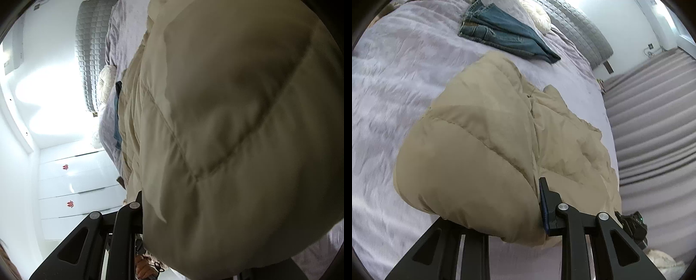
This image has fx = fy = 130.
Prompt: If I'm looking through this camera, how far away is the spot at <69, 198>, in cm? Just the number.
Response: 142.3

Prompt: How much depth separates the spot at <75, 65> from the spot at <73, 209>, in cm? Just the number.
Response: 29.7

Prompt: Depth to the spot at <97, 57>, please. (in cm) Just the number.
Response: 103.5

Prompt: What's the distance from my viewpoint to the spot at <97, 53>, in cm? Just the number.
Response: 99.1

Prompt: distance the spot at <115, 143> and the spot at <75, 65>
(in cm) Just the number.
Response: 121.5

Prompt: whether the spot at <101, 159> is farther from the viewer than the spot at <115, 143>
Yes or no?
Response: yes

